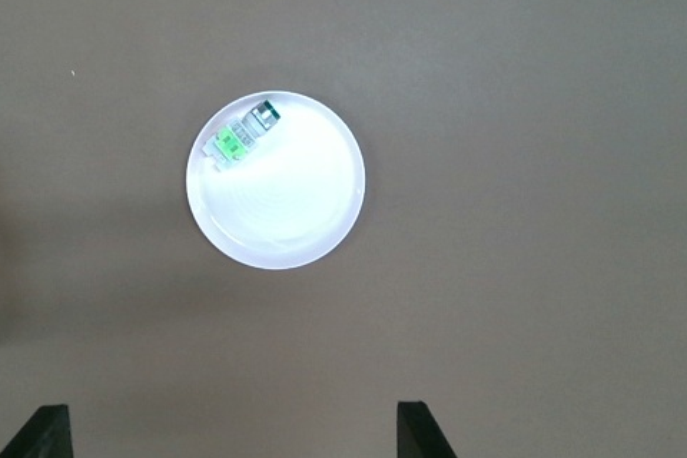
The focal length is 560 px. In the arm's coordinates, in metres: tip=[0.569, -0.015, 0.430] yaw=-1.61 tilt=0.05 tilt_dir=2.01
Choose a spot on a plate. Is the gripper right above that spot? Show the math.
Plate: at (275, 211)
Where the gripper would land: (274, 212)
Error right in the image ≈ 0.001 m
Error up in the image ≈ 0.002 m
Image right, in the arm's axes = (cos(yaw), sin(yaw)) = (cos(-1.61), sin(-1.61)) = (-0.039, -0.999)
Image up, in the arm's axes = (-sin(yaw), cos(yaw)) = (0.999, -0.039)
Move = error right × image right + error up × image up = 0.001 × (-0.039, -0.999) + 0.002 × (0.999, -0.039) = (0.002, -0.001) m
Target = tip + move = (0.569, -0.015) + (0.002, -0.001) = (0.571, -0.016) m
Distance to move = √(0.002² + (-0.001)²) = 0.002 m
Lined up (within 0.02 m)? 0.002 < 0.02, so yes
